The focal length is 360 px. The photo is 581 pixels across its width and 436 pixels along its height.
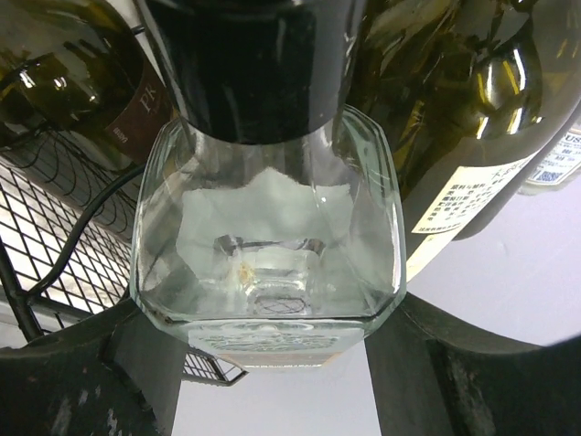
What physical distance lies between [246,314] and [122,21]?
12.3cm

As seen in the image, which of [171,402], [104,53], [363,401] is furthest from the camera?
[363,401]

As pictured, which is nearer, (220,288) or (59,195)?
(220,288)

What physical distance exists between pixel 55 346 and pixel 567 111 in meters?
0.138

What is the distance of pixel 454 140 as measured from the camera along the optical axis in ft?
0.335

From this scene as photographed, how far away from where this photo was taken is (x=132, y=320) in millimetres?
87

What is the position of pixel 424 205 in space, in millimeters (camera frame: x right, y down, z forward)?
(47, -4, 125)

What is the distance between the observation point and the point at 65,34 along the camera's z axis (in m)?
0.121

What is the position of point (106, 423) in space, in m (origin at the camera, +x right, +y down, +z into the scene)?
(-0.037, 0.042, 0.072)

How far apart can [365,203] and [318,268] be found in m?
0.019

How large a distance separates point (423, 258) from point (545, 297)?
1.066 ft

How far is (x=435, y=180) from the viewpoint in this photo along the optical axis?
114 millimetres

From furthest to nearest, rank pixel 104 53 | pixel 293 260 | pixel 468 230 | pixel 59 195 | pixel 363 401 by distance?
pixel 363 401 > pixel 468 230 > pixel 59 195 > pixel 104 53 > pixel 293 260

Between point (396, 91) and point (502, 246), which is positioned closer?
point (396, 91)

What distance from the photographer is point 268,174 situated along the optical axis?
0.245 ft

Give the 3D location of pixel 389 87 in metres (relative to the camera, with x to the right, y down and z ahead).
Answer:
(0.029, -0.039, 0.106)

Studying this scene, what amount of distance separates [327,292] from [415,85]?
0.064m

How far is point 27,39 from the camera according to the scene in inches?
4.54

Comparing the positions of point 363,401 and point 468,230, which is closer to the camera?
point 468,230

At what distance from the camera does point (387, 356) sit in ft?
0.299

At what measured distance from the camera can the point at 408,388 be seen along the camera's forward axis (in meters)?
0.074

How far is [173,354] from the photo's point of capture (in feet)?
0.347

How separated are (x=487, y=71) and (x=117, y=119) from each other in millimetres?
126
